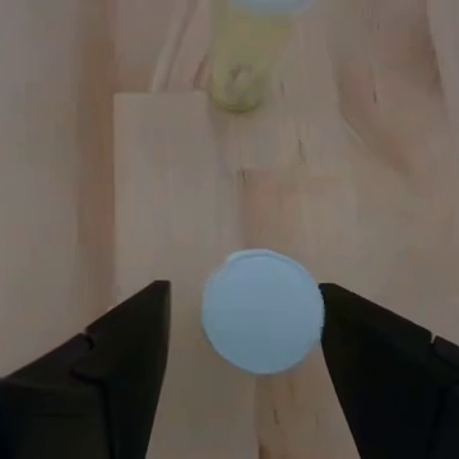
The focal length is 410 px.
### gap between jaw tips and the white cap at 264,310?
A: 1.7 inches
B: 0.9 inches
B

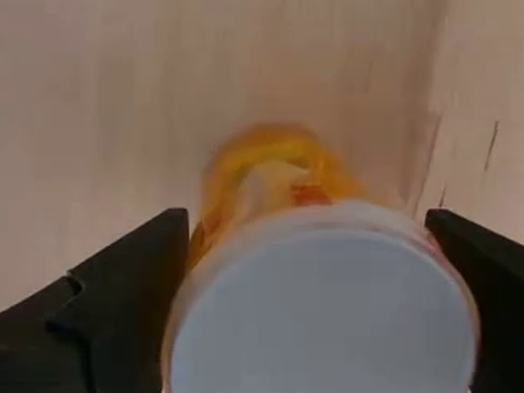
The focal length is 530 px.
### gap between jaw tips and the white cap at 322,330?
A: 0.9 inches
B: 1.4 inches
B

